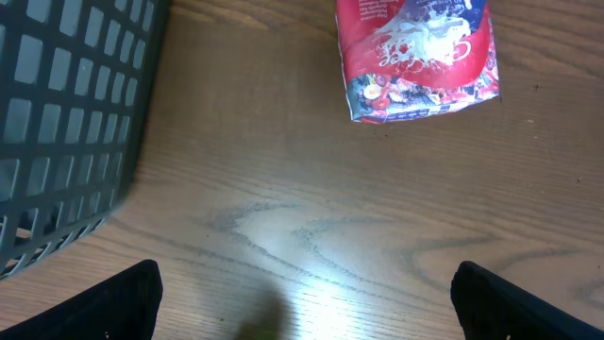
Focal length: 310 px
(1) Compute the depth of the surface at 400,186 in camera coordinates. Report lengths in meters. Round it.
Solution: The distance from the camera to the surface at 400,186 is 0.33 m.
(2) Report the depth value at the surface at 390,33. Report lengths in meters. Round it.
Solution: The distance between the lens and the surface at 390,33 is 0.26 m.
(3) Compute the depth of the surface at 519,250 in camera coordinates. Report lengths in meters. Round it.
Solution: The surface at 519,250 lies at roughly 0.33 m from the camera.
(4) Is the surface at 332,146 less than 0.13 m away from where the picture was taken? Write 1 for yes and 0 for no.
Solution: 0
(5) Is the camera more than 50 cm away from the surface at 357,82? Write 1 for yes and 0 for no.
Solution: 0
